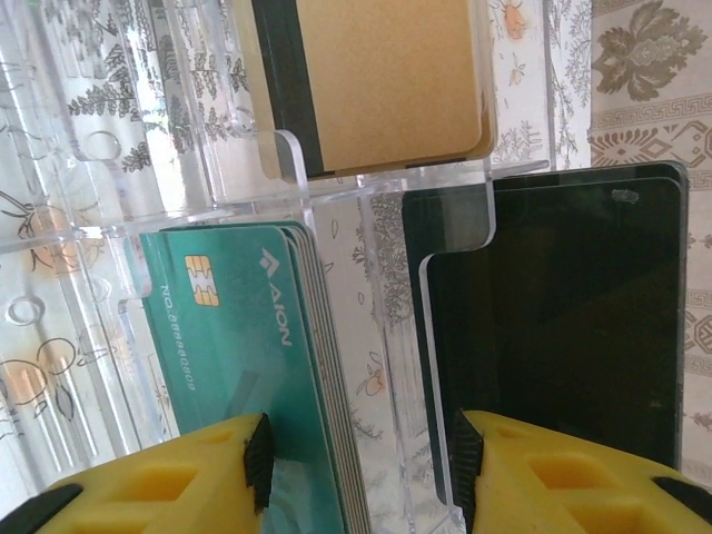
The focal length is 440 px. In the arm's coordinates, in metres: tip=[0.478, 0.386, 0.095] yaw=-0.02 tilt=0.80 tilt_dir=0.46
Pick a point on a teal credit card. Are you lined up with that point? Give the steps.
Teal credit card: pixel (224, 305)
Going straight down, the gripper lands at: (364, 432)
Error right in the image ≈ -0.023 m
Error up in the image ≈ 0.029 m
Image right, in the arm's axes = (cos(yaw), sin(yaw)) = (cos(-0.02), sin(-0.02)) = (1.000, -0.020)
Image up, in the arm's axes = (-sin(yaw), cos(yaw)) = (0.020, 1.000)
Move = error right × image right + error up × image up = -0.023 × (1.000, -0.020) + 0.029 × (0.020, 1.000) = (-0.022, 0.029) m
New position = tip + move = (0.478, 0.386) + (-0.022, 0.029) = (0.456, 0.415) m
Length of the move = √((-0.022)² + 0.029²) = 0.036 m
Lined up (within 0.02 m)? 0.036 ≥ 0.02, so no
